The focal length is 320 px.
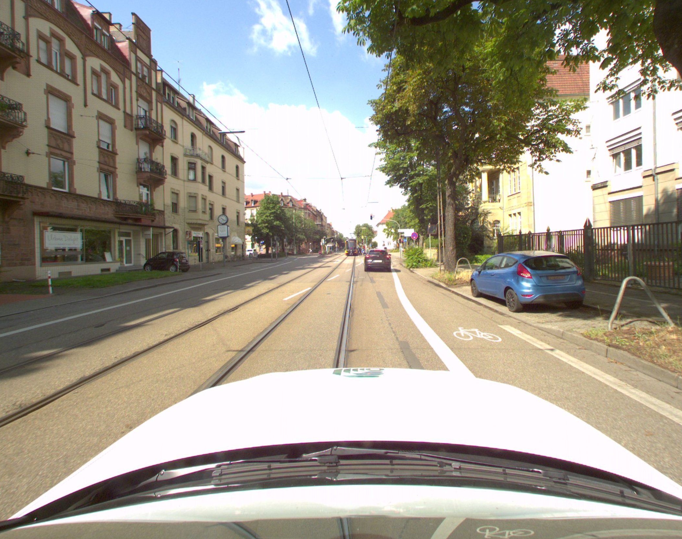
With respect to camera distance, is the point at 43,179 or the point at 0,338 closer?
the point at 0,338

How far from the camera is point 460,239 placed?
1007 inches

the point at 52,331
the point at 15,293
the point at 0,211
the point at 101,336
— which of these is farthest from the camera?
the point at 0,211

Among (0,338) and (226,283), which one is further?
(226,283)

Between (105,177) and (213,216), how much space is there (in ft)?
47.4

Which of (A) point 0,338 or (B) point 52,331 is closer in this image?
(A) point 0,338

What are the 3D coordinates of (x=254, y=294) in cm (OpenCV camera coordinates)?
(-298, 84, 1128)

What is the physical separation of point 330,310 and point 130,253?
79.6 feet

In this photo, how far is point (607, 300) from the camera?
794 centimetres

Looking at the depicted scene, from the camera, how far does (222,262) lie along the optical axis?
1561 inches

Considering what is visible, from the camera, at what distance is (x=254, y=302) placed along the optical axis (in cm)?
953

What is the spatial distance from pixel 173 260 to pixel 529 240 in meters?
23.0

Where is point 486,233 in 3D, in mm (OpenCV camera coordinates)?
(14393, -3548, 30456)

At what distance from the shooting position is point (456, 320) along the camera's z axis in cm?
686

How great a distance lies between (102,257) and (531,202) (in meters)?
35.5

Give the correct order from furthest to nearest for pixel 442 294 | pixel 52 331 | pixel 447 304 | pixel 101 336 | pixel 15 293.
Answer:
pixel 15 293 > pixel 442 294 > pixel 447 304 > pixel 52 331 > pixel 101 336

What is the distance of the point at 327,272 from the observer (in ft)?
67.9

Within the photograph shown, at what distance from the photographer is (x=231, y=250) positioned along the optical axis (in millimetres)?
44403

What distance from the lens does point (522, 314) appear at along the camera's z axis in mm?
7493

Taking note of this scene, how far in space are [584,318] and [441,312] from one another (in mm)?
2894

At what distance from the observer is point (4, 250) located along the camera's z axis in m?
16.2

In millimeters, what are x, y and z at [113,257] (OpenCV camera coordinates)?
(-16405, -926, 23664)

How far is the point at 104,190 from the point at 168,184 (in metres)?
6.93
